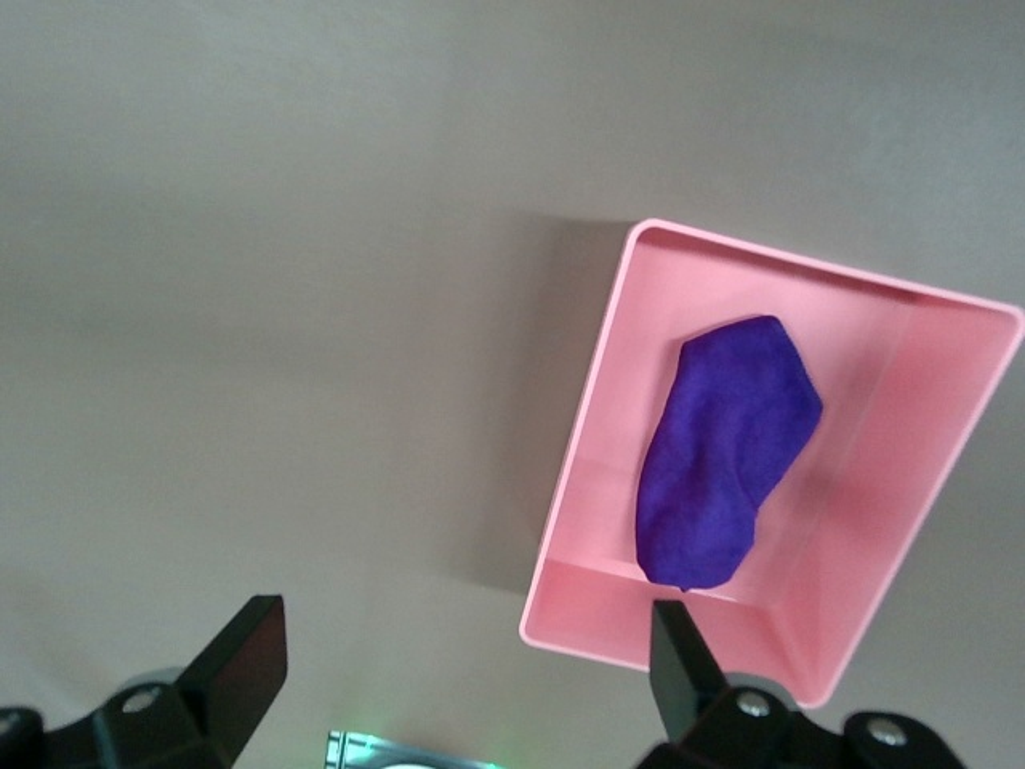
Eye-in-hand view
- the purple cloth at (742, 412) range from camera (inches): 18.6
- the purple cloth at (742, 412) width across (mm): 109
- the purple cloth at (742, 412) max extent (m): 0.230
